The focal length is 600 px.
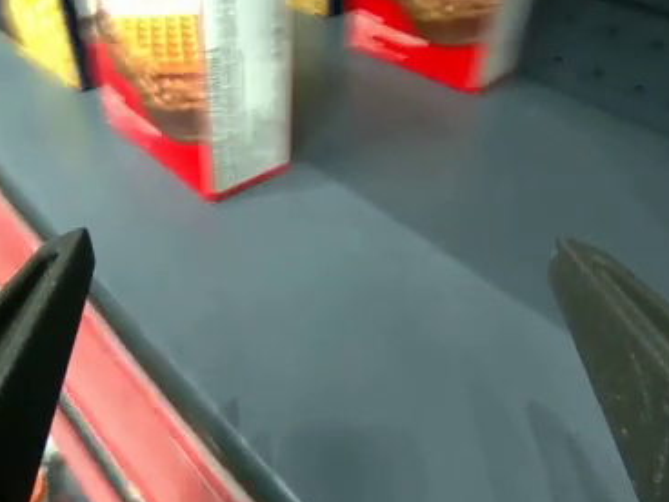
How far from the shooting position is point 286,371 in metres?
0.213

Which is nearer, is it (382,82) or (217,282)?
(217,282)

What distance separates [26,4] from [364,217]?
0.753 ft

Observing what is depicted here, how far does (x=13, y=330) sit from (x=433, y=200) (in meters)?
0.221

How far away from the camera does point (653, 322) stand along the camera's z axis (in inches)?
3.96

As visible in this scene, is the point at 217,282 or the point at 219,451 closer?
the point at 219,451

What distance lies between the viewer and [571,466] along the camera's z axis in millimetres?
198

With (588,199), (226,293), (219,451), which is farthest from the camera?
(588,199)

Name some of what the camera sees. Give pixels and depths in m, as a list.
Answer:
- shelf board [431, 306]: 0.240 m

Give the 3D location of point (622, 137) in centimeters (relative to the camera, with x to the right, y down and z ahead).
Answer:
(15.4, -6.1, 33.6)

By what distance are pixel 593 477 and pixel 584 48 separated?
9.90 inches

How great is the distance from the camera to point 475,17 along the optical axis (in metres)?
0.330

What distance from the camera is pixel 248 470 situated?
0.597 feet

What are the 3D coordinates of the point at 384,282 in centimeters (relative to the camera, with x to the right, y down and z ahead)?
(2.0, 1.3, 24.7)

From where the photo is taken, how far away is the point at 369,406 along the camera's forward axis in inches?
8.12

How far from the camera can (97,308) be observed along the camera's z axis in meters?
0.230

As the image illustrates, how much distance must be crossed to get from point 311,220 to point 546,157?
132 millimetres

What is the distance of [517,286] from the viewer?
0.825 ft
